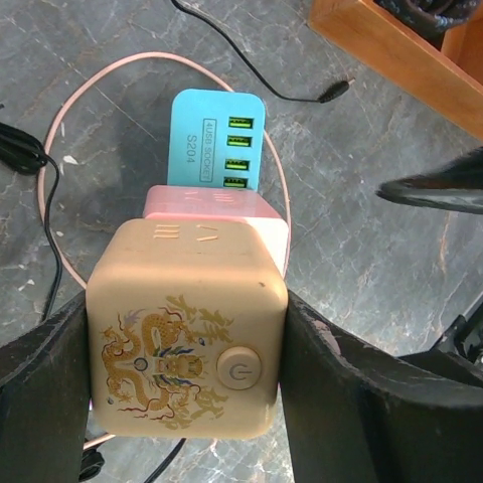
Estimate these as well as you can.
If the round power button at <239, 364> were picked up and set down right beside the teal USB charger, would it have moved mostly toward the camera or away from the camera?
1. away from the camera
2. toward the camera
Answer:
1
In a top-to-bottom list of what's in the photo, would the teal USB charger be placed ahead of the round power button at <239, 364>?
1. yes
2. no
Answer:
1
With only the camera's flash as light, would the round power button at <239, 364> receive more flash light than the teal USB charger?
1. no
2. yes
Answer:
2
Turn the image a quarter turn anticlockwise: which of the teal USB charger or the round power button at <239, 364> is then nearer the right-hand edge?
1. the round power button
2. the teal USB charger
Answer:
1
